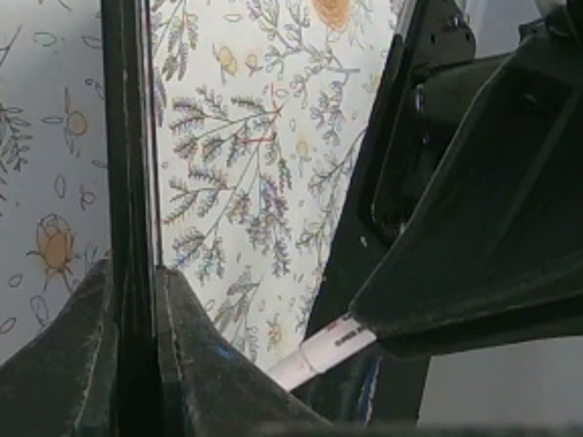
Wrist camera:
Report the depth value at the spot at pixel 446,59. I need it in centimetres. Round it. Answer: Around 54 centimetres
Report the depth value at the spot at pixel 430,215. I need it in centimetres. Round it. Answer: Around 22 centimetres
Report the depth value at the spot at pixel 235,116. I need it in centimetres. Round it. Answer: Around 37 centimetres
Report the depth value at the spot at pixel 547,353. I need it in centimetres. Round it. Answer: Around 67 centimetres
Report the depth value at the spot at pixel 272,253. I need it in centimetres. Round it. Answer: Around 38 centimetres
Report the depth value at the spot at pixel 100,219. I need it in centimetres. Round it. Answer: Around 30 centimetres
